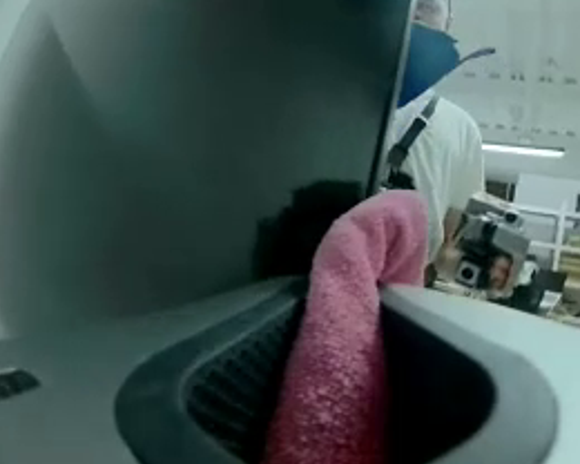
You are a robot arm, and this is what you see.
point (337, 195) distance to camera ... 0.13 m
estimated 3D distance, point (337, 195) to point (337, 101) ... 0.04 m
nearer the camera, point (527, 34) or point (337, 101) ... Point (337, 101)
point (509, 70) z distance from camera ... 2.39 m
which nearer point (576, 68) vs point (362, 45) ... Point (362, 45)
